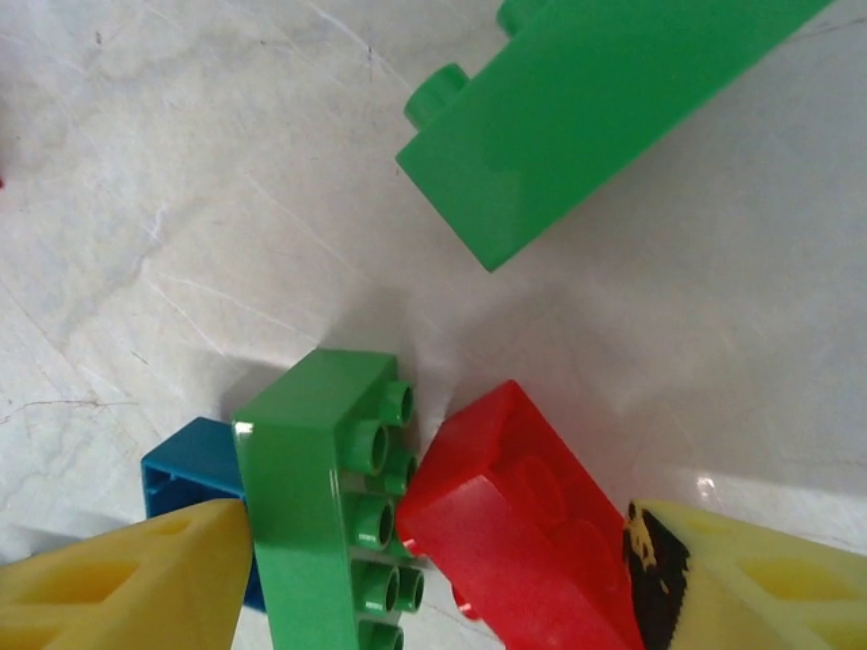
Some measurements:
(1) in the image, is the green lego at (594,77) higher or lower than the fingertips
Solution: higher
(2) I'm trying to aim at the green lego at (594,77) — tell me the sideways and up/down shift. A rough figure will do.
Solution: right by 0.02 m / up by 0.07 m
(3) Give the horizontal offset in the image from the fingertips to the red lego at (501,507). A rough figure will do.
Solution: right by 0.01 m
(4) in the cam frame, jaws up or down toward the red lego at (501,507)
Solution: up
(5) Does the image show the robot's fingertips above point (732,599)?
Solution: yes
